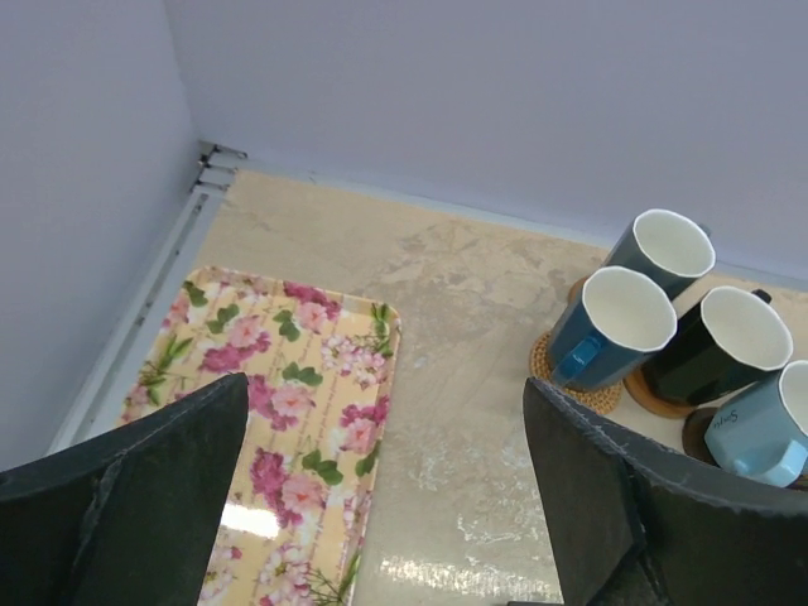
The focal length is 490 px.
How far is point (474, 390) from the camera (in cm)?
47.6
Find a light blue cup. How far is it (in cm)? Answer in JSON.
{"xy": [755, 436], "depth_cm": 41.0}
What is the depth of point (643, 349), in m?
0.385
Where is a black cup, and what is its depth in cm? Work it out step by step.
Location: (730, 341)
Opposite edges: (692, 306), (734, 390)
Size in the image = sqrt((734 - 692)^2 + (390 - 306)^2) = 94 px
Physical size: about 8.1 cm
Depth = focal length * physical size / size in the image = 490 * 8.1 / 94 = 42.2 cm
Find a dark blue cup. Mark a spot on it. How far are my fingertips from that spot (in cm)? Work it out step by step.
Where the fingertips would meet: at (384, 388), depth: about 14.8 cm
Dark blue cup: at (619, 321), depth: about 40.9 cm
Ahead = object depth - fingertip depth = 40.9 - 14.8 = 26.1 cm
Right of the fingertips: about 18.1 cm
Down from the fingertips: about -1.2 cm
Straight-line distance = sqrt(ahead^2 + right^2 + down^2) = sqrt(26.1^2 + 18.1^2 + (-1.2)^2) = 31.8 cm
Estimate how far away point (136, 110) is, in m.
0.464
